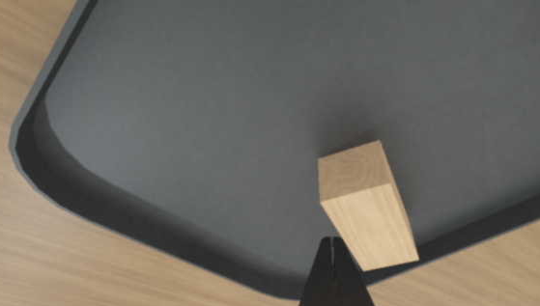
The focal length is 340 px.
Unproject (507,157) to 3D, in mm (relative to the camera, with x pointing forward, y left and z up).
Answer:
(144, -109, -2)

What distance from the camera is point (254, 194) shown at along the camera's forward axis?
174mm

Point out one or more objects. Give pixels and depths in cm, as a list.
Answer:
- tray (328, 63): 12.2 cm
- block (366, 206): 13.5 cm

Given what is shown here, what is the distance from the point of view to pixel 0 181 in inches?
7.30

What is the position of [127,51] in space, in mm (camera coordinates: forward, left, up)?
(126, 49, 35)

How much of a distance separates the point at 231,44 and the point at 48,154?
0.105 m

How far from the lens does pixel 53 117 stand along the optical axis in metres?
0.149

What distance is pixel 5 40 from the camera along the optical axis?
13.1 cm

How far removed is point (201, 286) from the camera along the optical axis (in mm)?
255

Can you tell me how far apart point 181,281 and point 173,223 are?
0.257 ft

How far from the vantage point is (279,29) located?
0.378ft

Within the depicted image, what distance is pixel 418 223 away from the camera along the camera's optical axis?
182mm

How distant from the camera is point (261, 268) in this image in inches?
8.92
